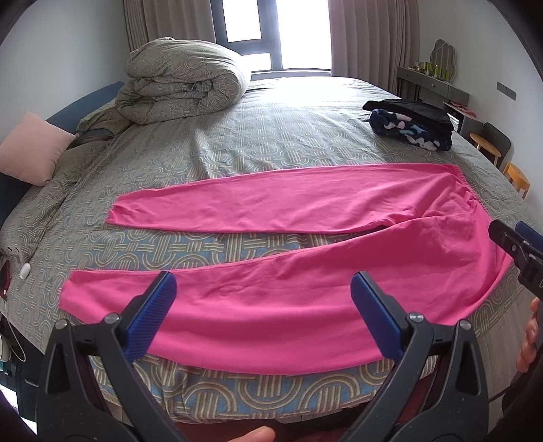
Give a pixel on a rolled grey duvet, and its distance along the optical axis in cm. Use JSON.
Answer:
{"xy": [183, 85], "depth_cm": 74.2}

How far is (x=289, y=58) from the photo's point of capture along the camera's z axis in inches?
73.54

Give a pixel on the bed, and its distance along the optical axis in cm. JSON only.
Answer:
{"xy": [272, 136], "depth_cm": 56.0}

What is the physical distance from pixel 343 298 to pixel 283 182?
0.24 m

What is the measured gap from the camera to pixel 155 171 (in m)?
0.50

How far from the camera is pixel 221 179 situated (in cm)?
42.4

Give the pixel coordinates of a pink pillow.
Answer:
(31, 153)

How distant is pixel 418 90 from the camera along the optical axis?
1.79 meters

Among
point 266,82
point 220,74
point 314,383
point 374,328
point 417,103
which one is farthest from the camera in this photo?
point 266,82

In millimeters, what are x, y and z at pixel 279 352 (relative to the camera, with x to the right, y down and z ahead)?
(16, 138, 179)

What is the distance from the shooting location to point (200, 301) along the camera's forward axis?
233 millimetres

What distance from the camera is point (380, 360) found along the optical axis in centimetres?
15.7

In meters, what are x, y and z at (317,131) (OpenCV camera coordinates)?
(0.157, -0.246, 0.562)

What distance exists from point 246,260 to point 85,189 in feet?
2.09

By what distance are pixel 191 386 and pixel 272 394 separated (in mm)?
88

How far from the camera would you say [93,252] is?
0.31m

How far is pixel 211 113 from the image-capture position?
2.613ft

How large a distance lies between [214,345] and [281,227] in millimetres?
188

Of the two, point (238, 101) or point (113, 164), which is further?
point (238, 101)

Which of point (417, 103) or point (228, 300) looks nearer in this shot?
point (228, 300)
